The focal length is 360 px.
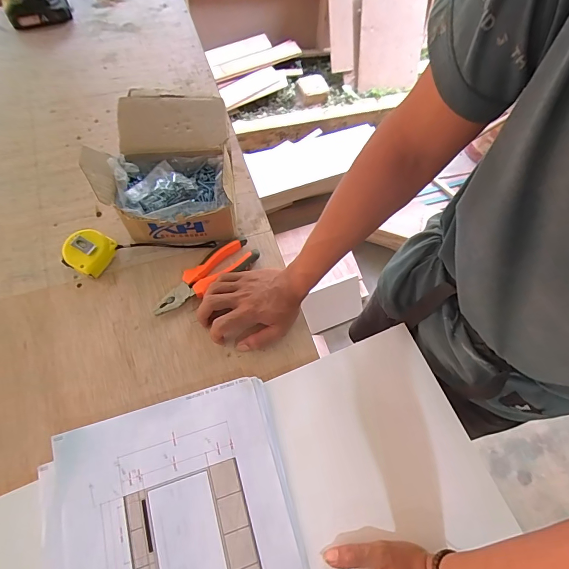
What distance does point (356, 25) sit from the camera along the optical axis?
2.238 meters

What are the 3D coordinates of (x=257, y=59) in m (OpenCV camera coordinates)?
(-0.188, -1.594, 2.515)

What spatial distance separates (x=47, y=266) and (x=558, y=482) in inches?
70.81

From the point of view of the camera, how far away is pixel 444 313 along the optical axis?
0.450 metres

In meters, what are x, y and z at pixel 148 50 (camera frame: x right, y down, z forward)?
(-0.304, -0.521, 0.792)

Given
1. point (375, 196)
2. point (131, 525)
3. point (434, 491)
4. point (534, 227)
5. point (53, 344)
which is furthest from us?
point (53, 344)

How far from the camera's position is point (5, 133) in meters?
0.672

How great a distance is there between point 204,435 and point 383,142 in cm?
39.1

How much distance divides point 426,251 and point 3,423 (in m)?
0.595

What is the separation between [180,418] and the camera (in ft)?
1.478

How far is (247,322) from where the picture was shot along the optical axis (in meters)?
0.495

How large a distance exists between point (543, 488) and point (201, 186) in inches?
63.99

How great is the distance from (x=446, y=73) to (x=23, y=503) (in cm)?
60.0

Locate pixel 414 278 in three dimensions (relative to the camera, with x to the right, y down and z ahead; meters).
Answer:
(0.180, -0.008, 0.492)

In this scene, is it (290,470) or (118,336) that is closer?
(290,470)

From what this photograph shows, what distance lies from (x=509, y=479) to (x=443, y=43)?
159.2 cm

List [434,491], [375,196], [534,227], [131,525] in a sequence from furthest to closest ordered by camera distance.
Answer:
1. [434,491]
2. [131,525]
3. [375,196]
4. [534,227]

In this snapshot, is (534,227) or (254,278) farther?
(254,278)

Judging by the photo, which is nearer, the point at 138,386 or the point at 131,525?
the point at 131,525

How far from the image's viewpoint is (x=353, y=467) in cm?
46.5

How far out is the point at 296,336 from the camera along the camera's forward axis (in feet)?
1.729

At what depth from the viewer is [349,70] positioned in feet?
8.120

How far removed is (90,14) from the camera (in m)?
0.874
